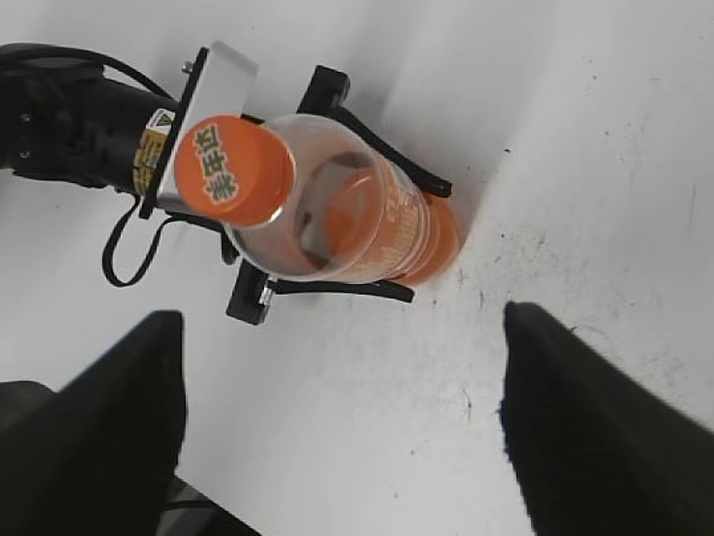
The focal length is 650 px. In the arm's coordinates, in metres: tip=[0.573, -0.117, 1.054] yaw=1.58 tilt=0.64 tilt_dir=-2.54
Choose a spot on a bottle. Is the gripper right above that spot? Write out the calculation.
Bottle: pixel (308, 201)
Where the gripper would land: (517, 304)
Error right in the image ≈ -0.040 m
Error up in the image ≈ 0.039 m
Image right, in the arm's axes = (cos(yaw), sin(yaw)) = (cos(1.58), sin(1.58)) = (-0.009, 1.000)
Image up, in the arm's axes = (-sin(yaw), cos(yaw)) = (-1.000, -0.009)
Move = error right × image right + error up × image up = -0.040 × (-0.009, 1.000) + 0.039 × (-1.000, -0.009) = (-0.039, -0.040) m
Target = tip + move = (0.573, -0.117) + (-0.039, -0.040) = (0.534, -0.157) m
Distance to move = √((-0.039)² + (-0.040)²) = 0.056 m
Lined up (within 0.02 m)? 0.056 ≥ 0.02, so no
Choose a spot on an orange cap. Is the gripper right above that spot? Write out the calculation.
Orange cap: pixel (234, 167)
Where the gripper would land: (517, 304)
Error right in the image ≈ -0.049 m
Error up in the image ≈ 0.045 m
Image right, in the arm's axes = (cos(yaw), sin(yaw)) = (cos(1.58), sin(1.58)) = (-0.009, 1.000)
Image up, in the arm's axes = (-sin(yaw), cos(yaw)) = (-1.000, -0.009)
Move = error right × image right + error up × image up = -0.049 × (-0.009, 1.000) + 0.045 × (-1.000, -0.009) = (-0.045, -0.049) m
Target = tip + move = (0.573, -0.117) + (-0.045, -0.049) = (0.528, -0.166) m
Distance to move = √((-0.045)² + (-0.049)²) = 0.067 m
Lined up (within 0.02 m)? 0.067 ≥ 0.02, so no
